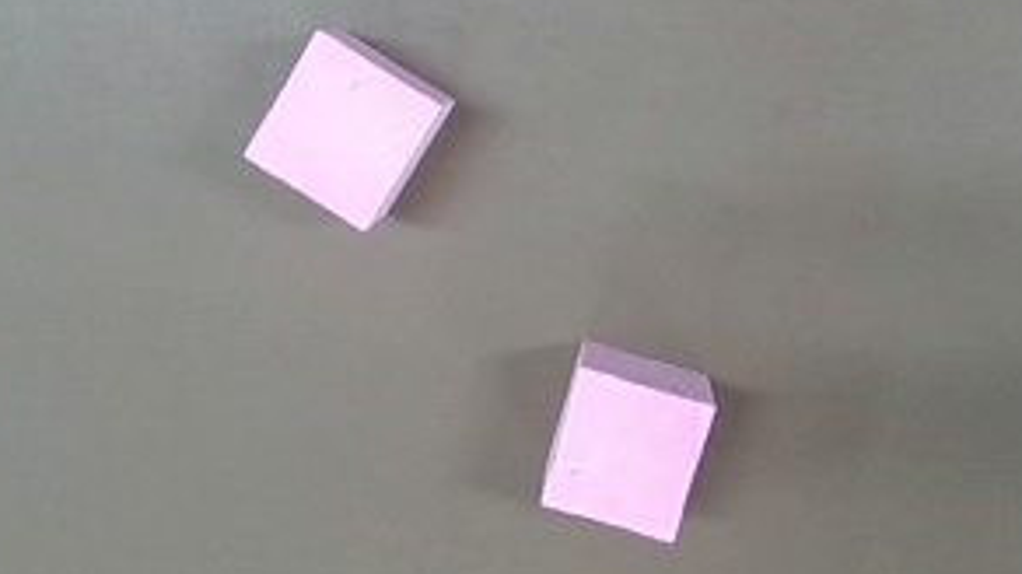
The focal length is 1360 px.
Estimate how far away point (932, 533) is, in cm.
63.8
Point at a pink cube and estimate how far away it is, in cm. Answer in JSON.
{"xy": [348, 131], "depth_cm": 56.5}
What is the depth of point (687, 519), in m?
0.64
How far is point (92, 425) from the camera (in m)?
0.64
